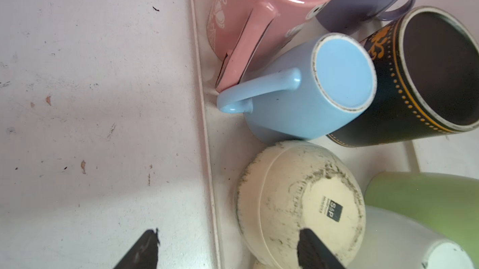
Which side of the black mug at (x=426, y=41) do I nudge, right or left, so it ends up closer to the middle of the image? right
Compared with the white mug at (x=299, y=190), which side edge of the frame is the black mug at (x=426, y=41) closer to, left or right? right
